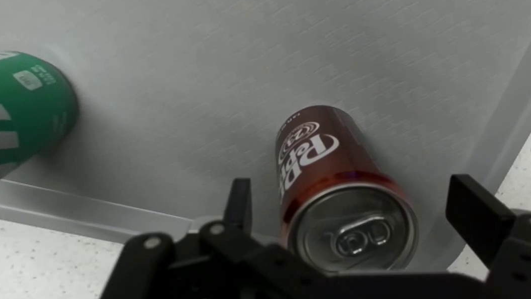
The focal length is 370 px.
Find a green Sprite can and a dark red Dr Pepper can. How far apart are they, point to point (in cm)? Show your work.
Green Sprite can: pixel (15, 94), depth ≈ 17.5 cm
Dark red Dr Pepper can: pixel (349, 225), depth ≈ 14.8 cm
Difference in the image plane ≈ 16.5 cm
Depth difference = 17.5 − 14.8 = 2.7 cm
Distance = √(difference in the image plane² + depth difference²) = √(16.5² + 2.7²) = 16.7 cm
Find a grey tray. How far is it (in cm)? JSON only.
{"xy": [196, 54], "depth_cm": 21.9}
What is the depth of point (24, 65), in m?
0.195
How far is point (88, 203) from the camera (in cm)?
25.1
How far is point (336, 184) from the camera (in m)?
0.142
